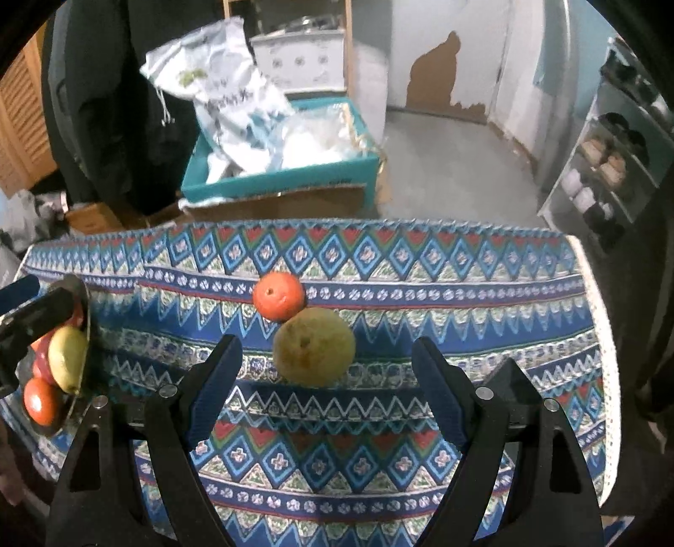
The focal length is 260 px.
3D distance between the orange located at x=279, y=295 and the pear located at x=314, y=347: 0.071 m
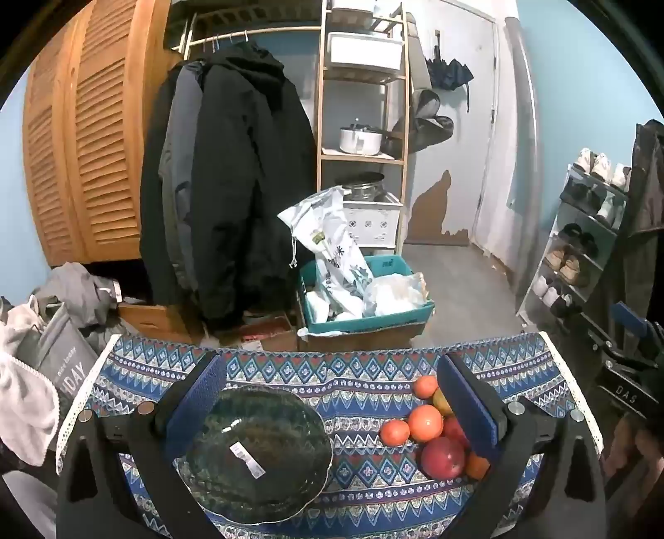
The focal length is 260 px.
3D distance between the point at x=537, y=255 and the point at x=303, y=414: 1.558 m
